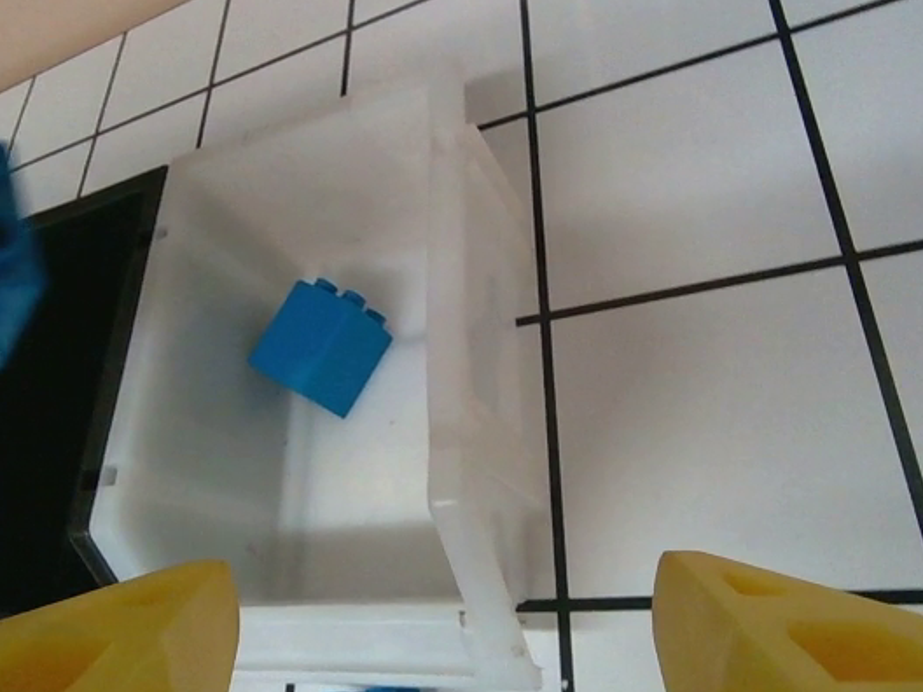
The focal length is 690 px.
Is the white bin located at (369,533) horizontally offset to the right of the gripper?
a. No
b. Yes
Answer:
a. No
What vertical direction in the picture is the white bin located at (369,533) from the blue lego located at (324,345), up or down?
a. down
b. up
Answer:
a. down
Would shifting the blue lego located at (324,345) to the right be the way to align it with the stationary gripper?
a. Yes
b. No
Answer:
a. Yes
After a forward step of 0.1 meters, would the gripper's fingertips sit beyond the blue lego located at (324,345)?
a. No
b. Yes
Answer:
a. No
